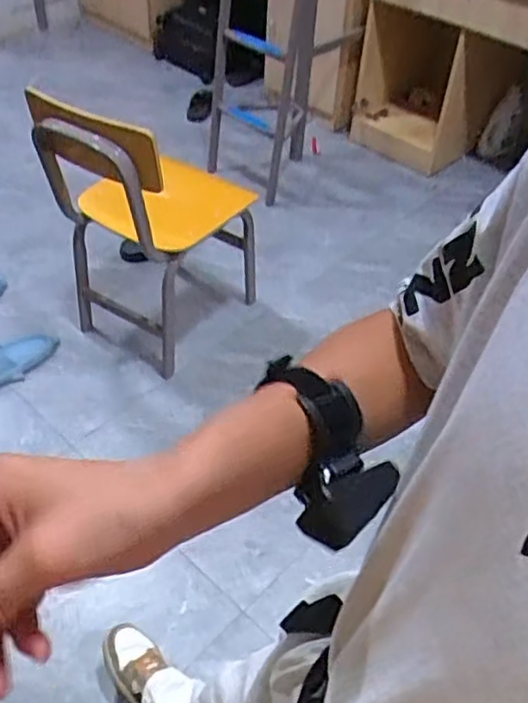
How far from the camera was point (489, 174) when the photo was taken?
2507mm

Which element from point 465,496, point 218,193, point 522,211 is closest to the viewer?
point 465,496

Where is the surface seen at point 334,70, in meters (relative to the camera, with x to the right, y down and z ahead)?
(0.249, -0.991, 2.386)

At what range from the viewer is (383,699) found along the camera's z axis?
334 millimetres

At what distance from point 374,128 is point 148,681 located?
205.0cm

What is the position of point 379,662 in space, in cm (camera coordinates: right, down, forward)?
(5.8, 15.7, 35.3)

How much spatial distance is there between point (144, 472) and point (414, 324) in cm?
19.0

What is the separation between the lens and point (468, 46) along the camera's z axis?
7.234 feet

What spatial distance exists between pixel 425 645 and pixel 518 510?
0.09 m

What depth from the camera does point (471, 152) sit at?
8.181 feet

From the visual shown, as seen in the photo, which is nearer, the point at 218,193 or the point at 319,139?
the point at 218,193

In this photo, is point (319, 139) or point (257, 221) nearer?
point (257, 221)

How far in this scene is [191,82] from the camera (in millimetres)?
2770

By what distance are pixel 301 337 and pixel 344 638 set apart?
5.295 feet

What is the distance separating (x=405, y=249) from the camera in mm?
2275

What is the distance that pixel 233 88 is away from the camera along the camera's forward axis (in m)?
2.65

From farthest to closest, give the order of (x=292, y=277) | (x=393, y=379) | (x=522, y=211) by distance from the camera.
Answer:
(x=292, y=277), (x=393, y=379), (x=522, y=211)

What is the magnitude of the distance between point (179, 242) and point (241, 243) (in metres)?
0.37

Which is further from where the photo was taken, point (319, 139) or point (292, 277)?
point (319, 139)

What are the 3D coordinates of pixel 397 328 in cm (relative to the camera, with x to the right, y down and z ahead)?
(8.6, -1.5, 44.1)

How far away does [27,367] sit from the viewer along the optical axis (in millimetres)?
1759

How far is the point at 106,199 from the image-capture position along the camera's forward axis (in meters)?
1.61

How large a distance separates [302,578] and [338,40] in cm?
179.7
